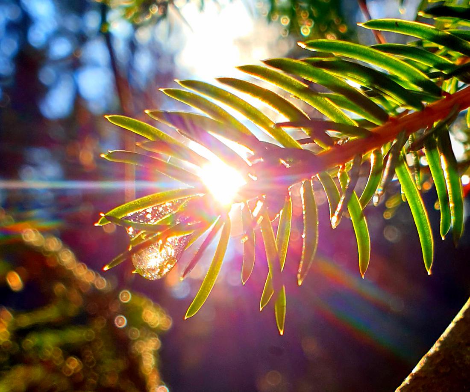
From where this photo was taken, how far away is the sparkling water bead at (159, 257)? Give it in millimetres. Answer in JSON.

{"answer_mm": 50}

